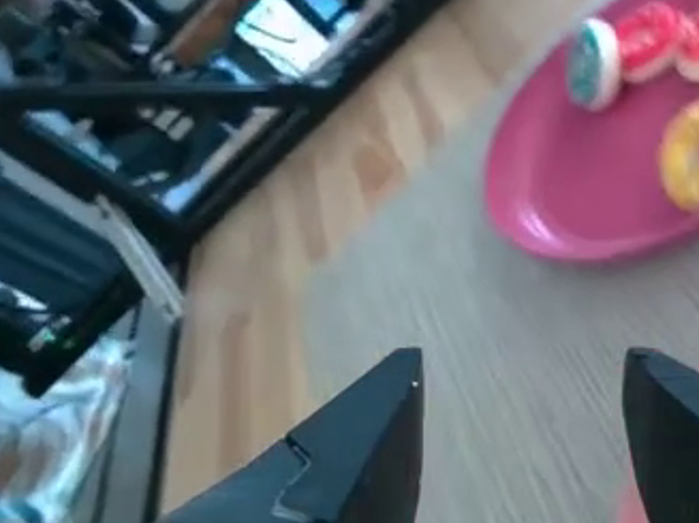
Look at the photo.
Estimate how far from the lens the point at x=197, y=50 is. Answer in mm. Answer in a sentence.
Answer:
Its depth is about 1689 millimeters.
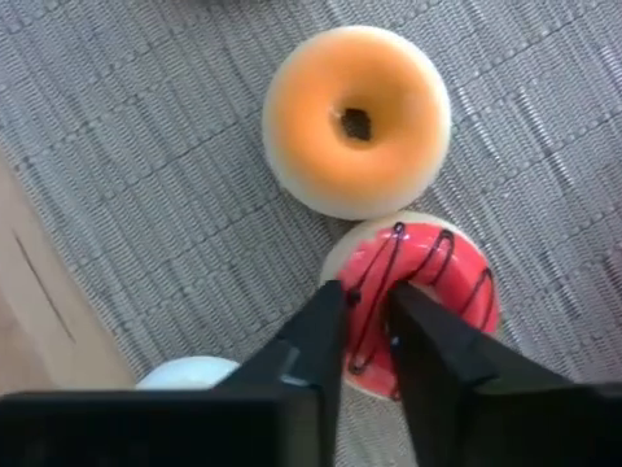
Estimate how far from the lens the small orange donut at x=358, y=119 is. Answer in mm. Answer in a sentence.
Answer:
Its depth is about 99 millimeters.
